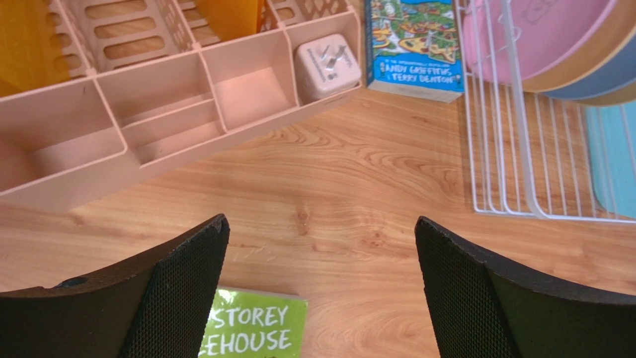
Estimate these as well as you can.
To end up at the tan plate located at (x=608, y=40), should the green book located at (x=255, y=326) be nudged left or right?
right
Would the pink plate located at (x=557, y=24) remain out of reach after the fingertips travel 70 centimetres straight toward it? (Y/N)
N
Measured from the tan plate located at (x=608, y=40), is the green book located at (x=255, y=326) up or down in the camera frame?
down
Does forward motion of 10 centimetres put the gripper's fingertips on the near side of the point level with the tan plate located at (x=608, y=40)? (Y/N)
Y
